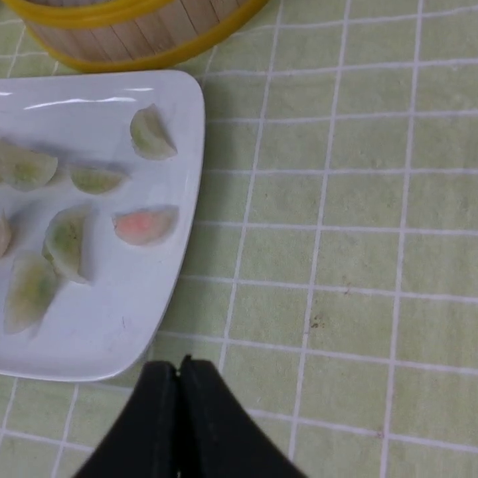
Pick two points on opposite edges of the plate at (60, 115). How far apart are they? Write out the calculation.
True size ≈ 23.9 cm
Edges: (5, 374), (89, 75)
Apparent size = sqrt((89 - 5)^2 + (374 - 75)^2) = 311 px
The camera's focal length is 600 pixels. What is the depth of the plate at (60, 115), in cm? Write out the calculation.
Distance from the camera = focal length * true size / apparent size = 600 * 23.9 / 311 = 46.1 cm
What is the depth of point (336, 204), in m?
0.379
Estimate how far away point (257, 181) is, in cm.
40.7
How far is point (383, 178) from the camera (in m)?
0.373
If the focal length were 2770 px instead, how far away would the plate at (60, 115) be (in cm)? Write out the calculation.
Distance from the camera = focal length * true size / apparent size = 2770 * 23.9 / 311 = 212.9 cm
